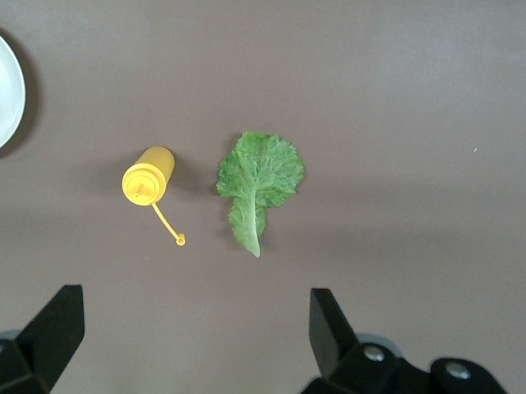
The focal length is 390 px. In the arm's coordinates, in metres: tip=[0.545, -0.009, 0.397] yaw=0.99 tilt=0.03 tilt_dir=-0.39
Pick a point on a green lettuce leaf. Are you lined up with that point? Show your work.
Green lettuce leaf: pixel (257, 175)
Going straight down, the gripper lands at: (213, 157)
Offset right in the image ≈ 0.061 m
Offset up in the image ≈ -0.025 m
Image right, in the arm's axes = (cos(yaw), sin(yaw)) = (cos(0.99), sin(0.99)) = (0.549, 0.836)
Image up, in the arm's axes = (-sin(yaw), cos(yaw)) = (-0.836, 0.549)
Move = offset right × image right + offset up × image up = 0.061 × (0.549, 0.836) + (-0.025) × (-0.836, 0.549) = (0.054, 0.037) m
New position = tip + move = (0.545, -0.009) + (0.054, 0.037) = (0.599, 0.028) m
Distance to move = √(0.054² + 0.037²) = 0.065 m
Lined up (within 0.02 m)? 0.065 ≥ 0.02, so no
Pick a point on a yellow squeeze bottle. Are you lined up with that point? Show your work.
Yellow squeeze bottle: pixel (148, 177)
Going straight down, the gripper lands at: (213, 157)
Offset right in the image ≈ -0.068 m
Offset up in the image ≈ 0.001 m
Image right, in the arm's axes = (cos(yaw), sin(yaw)) = (cos(0.99), sin(0.99)) = (0.549, 0.836)
Image up, in the arm's axes = (-sin(yaw), cos(yaw)) = (-0.836, 0.549)
Move = offset right × image right + offset up × image up = -0.068 × (0.549, 0.836) + 0.001 × (-0.836, 0.549) = (-0.038, -0.056) m
New position = tip + move = (0.545, -0.009) + (-0.038, -0.056) = (0.507, -0.065) m
Distance to move = √((-0.038)² + (-0.056)²) = 0.068 m
Lined up (within 0.02 m)? 0.068 ≥ 0.02, so no
